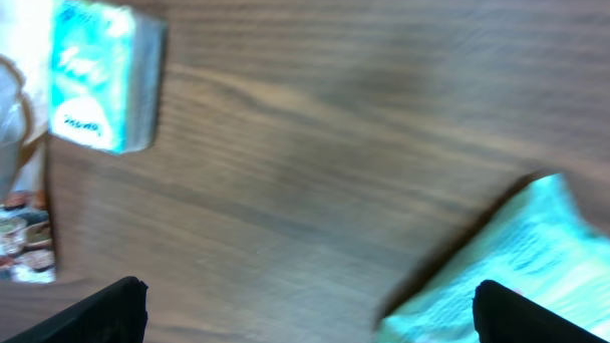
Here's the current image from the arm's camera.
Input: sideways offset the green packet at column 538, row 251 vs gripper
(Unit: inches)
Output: 3.8 in to the right
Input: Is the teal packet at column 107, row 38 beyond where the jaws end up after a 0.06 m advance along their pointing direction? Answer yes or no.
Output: Yes
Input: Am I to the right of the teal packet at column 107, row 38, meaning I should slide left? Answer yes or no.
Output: Yes
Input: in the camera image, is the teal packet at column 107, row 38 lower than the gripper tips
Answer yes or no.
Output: No
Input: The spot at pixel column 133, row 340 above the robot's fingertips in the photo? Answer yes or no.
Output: No
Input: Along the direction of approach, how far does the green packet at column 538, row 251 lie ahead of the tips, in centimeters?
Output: 4.5 cm
